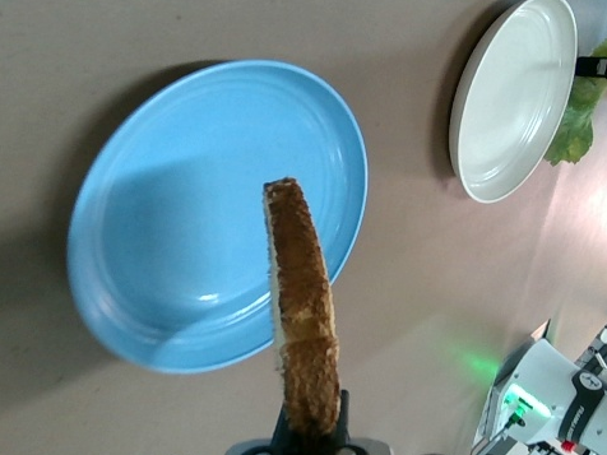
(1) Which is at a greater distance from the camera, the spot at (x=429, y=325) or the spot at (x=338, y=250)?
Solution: The spot at (x=429, y=325).
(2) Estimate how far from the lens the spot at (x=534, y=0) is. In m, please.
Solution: Roughly 0.405 m.
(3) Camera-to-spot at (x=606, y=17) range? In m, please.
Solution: Roughly 0.558 m.
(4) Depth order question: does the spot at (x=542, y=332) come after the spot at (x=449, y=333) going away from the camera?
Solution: Yes.
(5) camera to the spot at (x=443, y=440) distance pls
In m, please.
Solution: Roughly 0.784 m.
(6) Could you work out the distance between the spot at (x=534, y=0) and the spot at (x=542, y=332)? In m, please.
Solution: Roughly 0.710 m.
